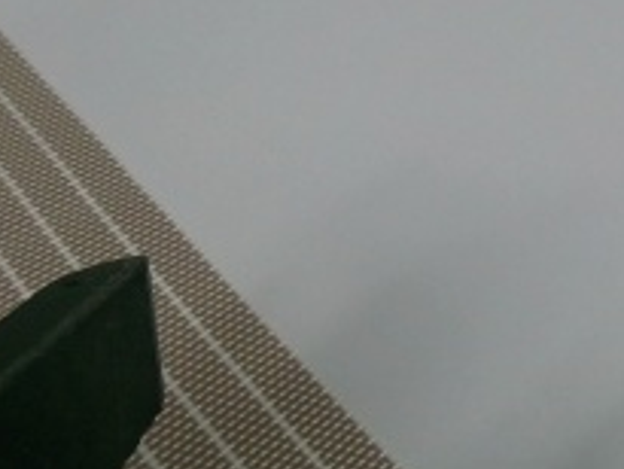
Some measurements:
Which is nearest the camera out of the spot at (238, 172) and the spot at (482, 421)?
Answer:
the spot at (482, 421)
From the spot at (238, 172), how far is the spot at (220, 427)? I need it in centimeters. A rough figure will do. Write numbers in words.
Answer:
seven centimetres
Measure the spot at (482, 421) to the spot at (345, 339), straight line. I need it in centimeters. A rough figure will do. Write numbers in words.
Answer:
four centimetres
how far away is the spot at (345, 339) from the camera in this shot
I need it in centimeters. A rough figure will do. Write numbers in words.
Answer:
sixteen centimetres
What's the distance from my viewpoint to the spot at (220, 427)? I need it in centimeters. A rough figure will do. Write numbers in words.
Answer:
fifteen centimetres
Can you tell how far the spot at (138, 461) is from the camera? I need it in centimeters. A rough figure will do. Write numbers in words.
Answer:
fifteen centimetres
Estimate how far from the lens the spot at (260, 162) is. I need it in centimeters. A rough figure will do. Write numbers in words.
Answer:
twenty centimetres
What's the depth to the spot at (281, 135)? I need it in centimeters. A rough figure will do. Write numbers in words.
Answer:
twenty centimetres
